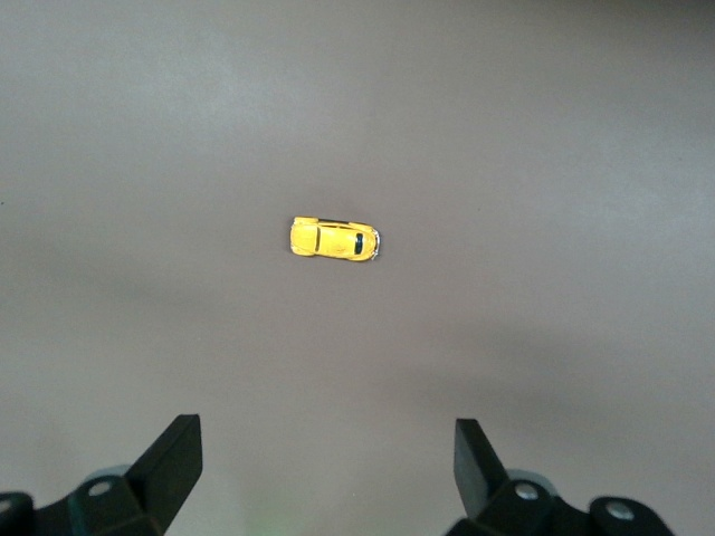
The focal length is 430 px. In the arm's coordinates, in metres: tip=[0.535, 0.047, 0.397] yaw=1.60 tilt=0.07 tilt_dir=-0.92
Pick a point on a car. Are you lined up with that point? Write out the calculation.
Car: pixel (336, 239)
Where the gripper would land: (365, 268)
Offset right in the image ≈ -0.033 m
Offset up in the image ≈ 0.041 m
Image right, in the arm's axes = (cos(yaw), sin(yaw)) = (cos(1.60), sin(1.60)) = (-0.029, 1.000)
Image up, in the arm's axes = (-sin(yaw), cos(yaw)) = (-1.000, -0.029)
Move = offset right × image right + offset up × image up = -0.033 × (-0.029, 1.000) + 0.041 × (-1.000, -0.029) = (-0.040, -0.034) m
Target = tip + move = (0.535, 0.047) + (-0.040, -0.034) = (0.495, 0.013) m
Length of the move = √((-0.040)² + (-0.034)²) = 0.052 m
Lined up (within 0.02 m)? 0.052 ≥ 0.02, so no
